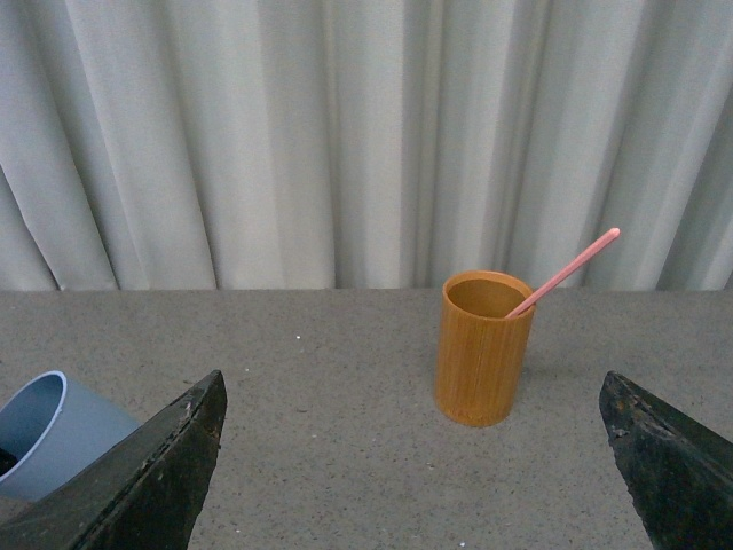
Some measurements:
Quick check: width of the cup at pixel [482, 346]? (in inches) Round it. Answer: The span of the cup at pixel [482, 346] from edge to edge is 3 in.
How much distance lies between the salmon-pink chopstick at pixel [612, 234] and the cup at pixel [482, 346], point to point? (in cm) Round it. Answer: Straight-line distance, the salmon-pink chopstick at pixel [612, 234] to the cup at pixel [482, 346]: 13 cm.
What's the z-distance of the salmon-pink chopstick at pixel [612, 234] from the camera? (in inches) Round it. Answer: From where the picture was taken, the salmon-pink chopstick at pixel [612, 234] is about 13 in away.
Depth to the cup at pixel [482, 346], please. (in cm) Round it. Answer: The depth of the cup at pixel [482, 346] is 39 cm.
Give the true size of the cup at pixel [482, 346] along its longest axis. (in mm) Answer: A ruler laid along the cup at pixel [482, 346] would read about 146 mm.
